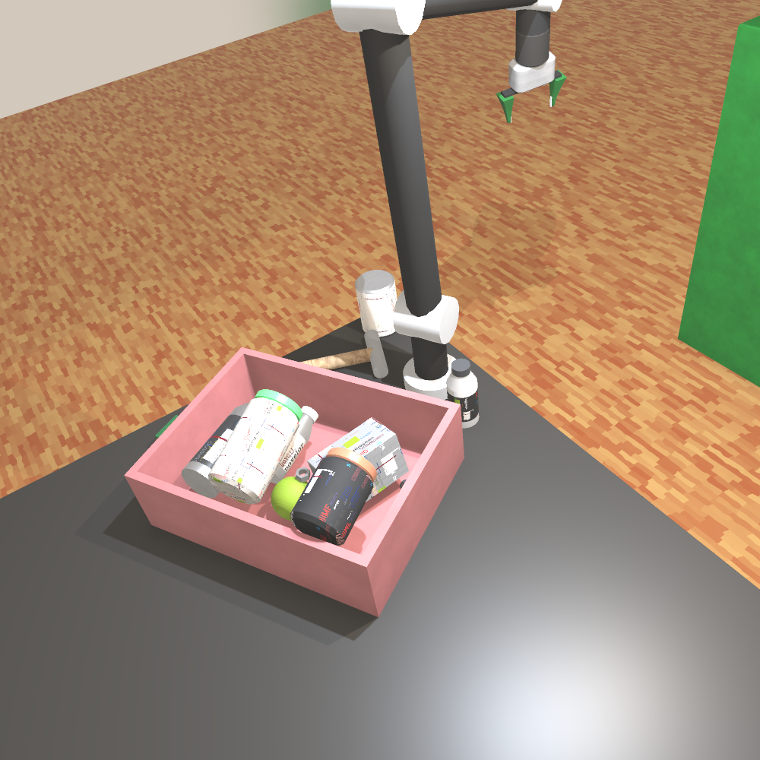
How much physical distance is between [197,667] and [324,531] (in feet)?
0.82

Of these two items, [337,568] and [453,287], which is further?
[453,287]

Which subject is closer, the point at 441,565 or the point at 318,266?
the point at 441,565

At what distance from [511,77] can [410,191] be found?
49.2 cm

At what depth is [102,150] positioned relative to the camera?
422.1cm

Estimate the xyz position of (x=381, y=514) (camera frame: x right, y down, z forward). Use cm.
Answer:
(0.3, 20.1, 111.1)

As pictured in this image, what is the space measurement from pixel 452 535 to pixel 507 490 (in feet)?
0.38

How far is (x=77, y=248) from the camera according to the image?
3.44m

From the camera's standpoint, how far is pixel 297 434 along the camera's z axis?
114.1cm

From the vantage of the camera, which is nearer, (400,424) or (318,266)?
(400,424)

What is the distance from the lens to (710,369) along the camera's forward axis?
2366 millimetres

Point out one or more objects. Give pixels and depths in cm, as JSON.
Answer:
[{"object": "bottle", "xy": [463, 391], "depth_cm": 116.6}]

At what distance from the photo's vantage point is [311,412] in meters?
1.17

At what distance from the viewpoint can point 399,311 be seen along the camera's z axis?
1.19m

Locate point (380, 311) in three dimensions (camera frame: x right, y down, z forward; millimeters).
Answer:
(1, -127, 1374)

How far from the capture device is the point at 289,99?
442.5cm

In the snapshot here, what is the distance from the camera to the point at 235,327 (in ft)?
9.32

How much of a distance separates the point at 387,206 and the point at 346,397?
2327 millimetres
